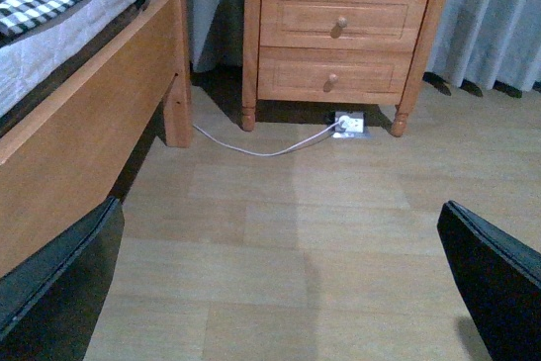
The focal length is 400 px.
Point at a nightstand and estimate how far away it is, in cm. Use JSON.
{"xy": [344, 2], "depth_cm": 87.9}
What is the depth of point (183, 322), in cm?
61.0
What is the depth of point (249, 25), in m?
0.926
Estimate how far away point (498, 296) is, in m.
0.080
